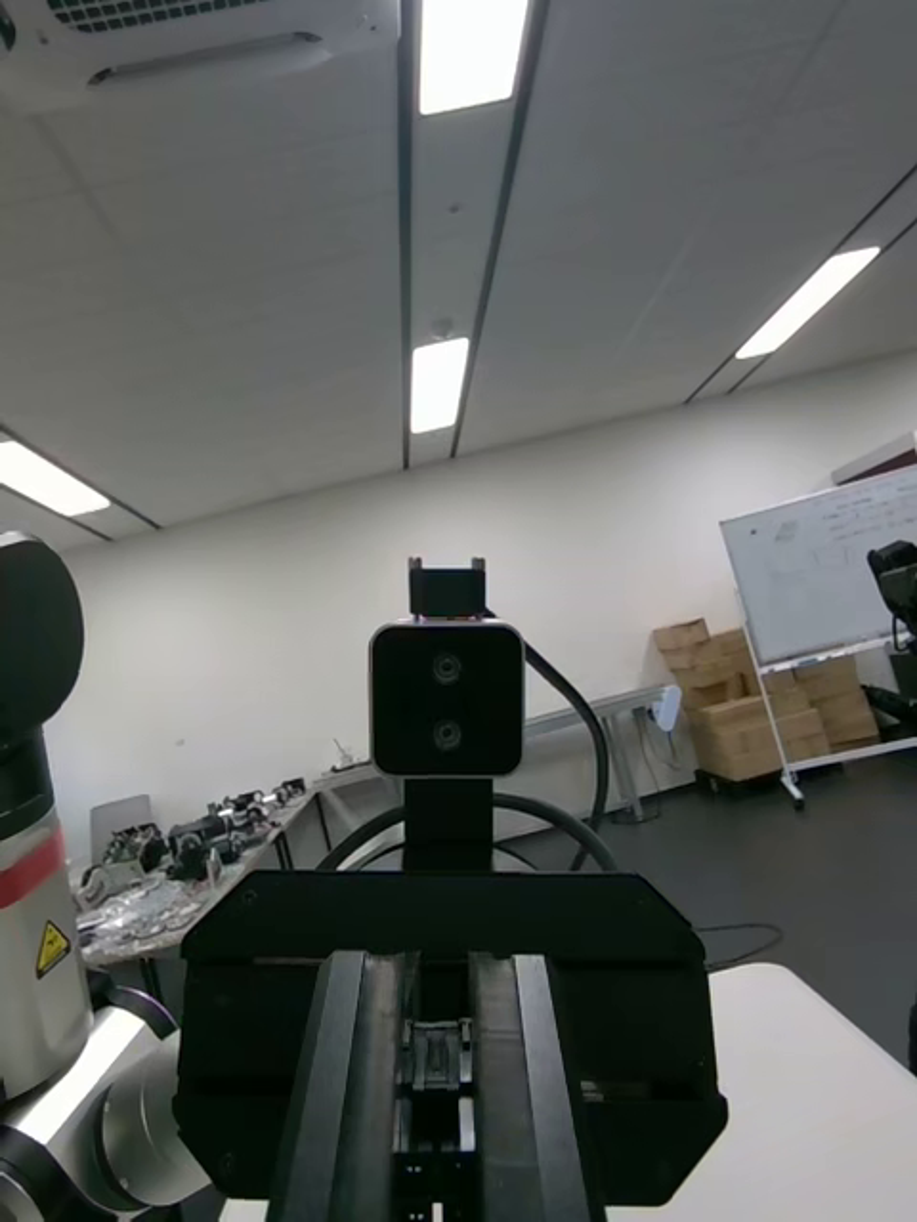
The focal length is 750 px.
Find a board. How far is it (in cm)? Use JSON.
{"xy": [810, 575], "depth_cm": 424.6}
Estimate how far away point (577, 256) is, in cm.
318.1
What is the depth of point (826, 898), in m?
2.97
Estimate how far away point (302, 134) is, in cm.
211.8
